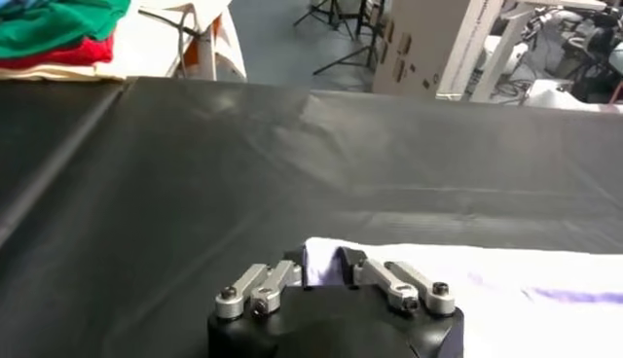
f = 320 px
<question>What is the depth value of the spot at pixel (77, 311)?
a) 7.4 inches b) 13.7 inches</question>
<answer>a</answer>
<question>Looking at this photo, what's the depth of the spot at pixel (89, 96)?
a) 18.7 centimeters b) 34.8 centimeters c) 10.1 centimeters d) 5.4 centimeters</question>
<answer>b</answer>
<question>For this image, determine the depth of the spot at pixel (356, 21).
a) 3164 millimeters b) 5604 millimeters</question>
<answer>a</answer>
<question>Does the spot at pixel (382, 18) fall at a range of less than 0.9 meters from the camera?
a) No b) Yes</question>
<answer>a</answer>
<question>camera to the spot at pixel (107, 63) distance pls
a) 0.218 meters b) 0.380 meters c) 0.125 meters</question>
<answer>b</answer>
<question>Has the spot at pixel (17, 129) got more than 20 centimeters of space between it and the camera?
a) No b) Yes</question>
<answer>b</answer>
